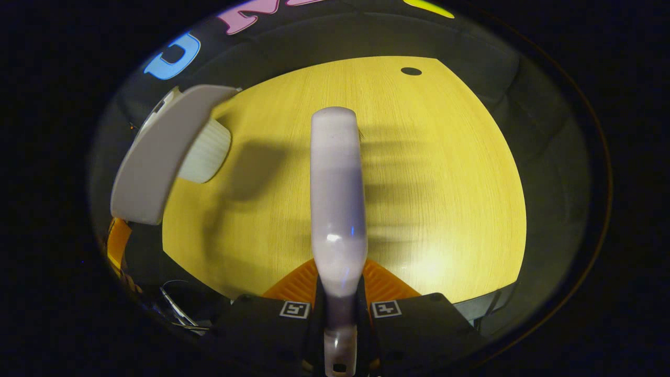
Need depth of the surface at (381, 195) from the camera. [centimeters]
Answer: Approximately 20.5 centimetres.
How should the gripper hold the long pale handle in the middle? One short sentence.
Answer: Keep a firm, centered grip near its lower end so the smooth handle doesn't twist or slip.
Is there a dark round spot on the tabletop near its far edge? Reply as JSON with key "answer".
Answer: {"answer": "yes"}
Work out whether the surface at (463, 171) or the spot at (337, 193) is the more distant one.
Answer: The surface at (463, 171) sits farther back.
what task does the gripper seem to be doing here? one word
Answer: Grasping
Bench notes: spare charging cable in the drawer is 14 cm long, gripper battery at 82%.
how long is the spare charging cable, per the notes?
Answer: 14 cm
